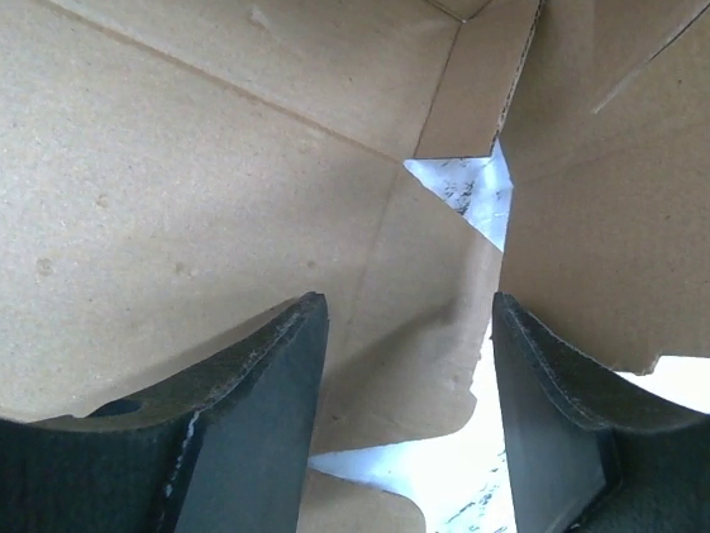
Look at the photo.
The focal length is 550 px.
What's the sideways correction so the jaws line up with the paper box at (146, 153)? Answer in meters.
left 0.063

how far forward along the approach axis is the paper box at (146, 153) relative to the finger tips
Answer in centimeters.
1.9

